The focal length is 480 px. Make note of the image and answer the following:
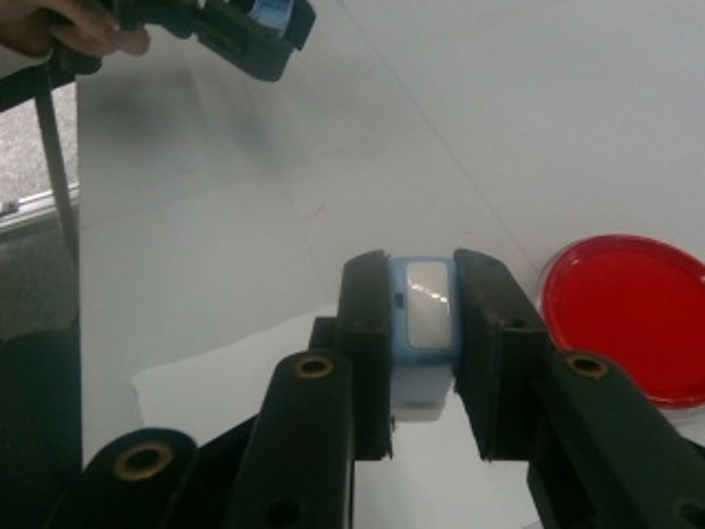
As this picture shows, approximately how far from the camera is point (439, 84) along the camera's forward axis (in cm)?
29.6

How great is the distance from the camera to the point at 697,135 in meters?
0.251

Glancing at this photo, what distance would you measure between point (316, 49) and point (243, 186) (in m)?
0.131

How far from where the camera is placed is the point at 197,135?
288mm

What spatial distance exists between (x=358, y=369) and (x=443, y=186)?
186 millimetres

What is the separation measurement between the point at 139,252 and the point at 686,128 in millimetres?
298

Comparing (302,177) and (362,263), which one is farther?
(302,177)

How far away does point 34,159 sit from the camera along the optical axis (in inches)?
59.82

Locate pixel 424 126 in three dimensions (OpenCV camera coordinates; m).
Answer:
(0.042, -0.080, 0.275)

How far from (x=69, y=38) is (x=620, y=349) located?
300 mm

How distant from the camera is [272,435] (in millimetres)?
59

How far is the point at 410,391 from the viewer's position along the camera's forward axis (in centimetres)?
9.8

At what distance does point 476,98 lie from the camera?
0.286m

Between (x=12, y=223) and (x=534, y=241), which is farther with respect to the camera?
(x=12, y=223)

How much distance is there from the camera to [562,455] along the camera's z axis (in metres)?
0.065

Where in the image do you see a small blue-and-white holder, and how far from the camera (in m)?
(419,331), 0.090 m

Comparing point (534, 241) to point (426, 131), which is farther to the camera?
point (426, 131)

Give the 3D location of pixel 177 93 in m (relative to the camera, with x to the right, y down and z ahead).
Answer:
(-0.113, -0.110, 0.314)
